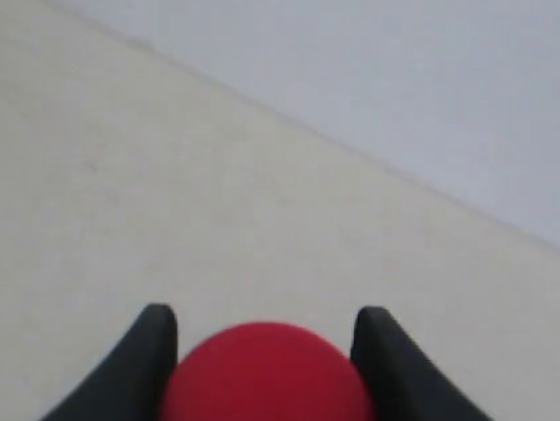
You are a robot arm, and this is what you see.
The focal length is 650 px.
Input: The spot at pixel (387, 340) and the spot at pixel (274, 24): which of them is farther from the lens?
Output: the spot at pixel (274, 24)
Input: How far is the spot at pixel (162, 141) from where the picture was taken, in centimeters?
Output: around 47.5 cm
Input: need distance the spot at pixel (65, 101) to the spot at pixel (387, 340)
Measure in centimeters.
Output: around 41.4 cm
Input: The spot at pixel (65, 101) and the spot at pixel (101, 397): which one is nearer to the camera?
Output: the spot at pixel (101, 397)
